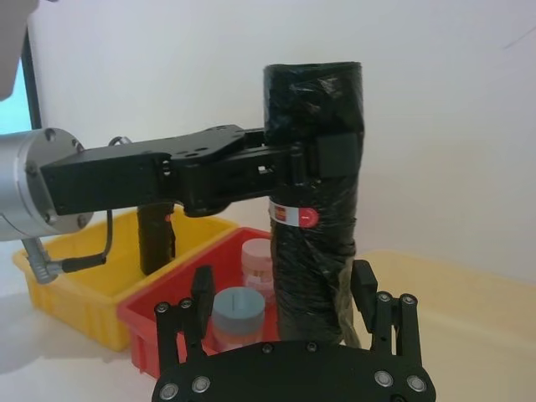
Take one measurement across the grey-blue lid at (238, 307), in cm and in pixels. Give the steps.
Physical span: about 4.6 cm
Edge pixels: (238, 287), (238, 334)
Span in pixels = 334 - 287 = 47 px
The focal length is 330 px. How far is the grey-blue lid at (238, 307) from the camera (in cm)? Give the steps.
Depth = focal length * physical span / span in pixels = 330 * 4.6 / 47 = 32.3 cm
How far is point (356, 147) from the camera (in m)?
0.147
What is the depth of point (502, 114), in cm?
39.2
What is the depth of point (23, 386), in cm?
30.5
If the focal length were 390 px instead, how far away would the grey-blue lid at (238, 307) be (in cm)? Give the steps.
Depth = focal length * physical span / span in pixels = 390 * 4.6 / 47 = 38.2 cm
